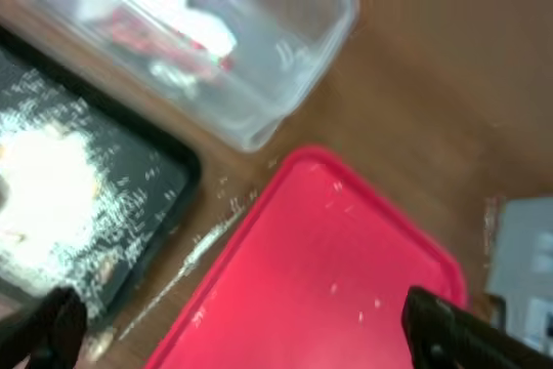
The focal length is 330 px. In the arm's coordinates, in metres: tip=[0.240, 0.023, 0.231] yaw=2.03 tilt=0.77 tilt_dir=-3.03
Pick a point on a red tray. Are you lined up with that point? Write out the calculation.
Red tray: at (295, 306)
Going straight down, the gripper lands at: (160, 281)
Offset right in the image ≈ 0.141 m
Offset up in the image ≈ -0.025 m
Image right, in the arm's axes = (cos(yaw), sin(yaw)) = (cos(2.03), sin(2.03)) = (-0.443, 0.896)
Image up, in the arm's axes = (-sin(yaw), cos(yaw)) = (-0.896, -0.443)
Move = offset right · image right + offset up · image up = 0.141 · (-0.443, 0.896) + (-0.025) · (-0.896, -0.443) = (-0.040, 0.137) m
Goal = tip + move = (0.240, 0.023) + (-0.040, 0.137) = (0.200, 0.160) m
Distance to move = √((-0.040)² + 0.137²) = 0.143 m
Lined up (within 0.02 m)? 0.143 ≥ 0.02, so no
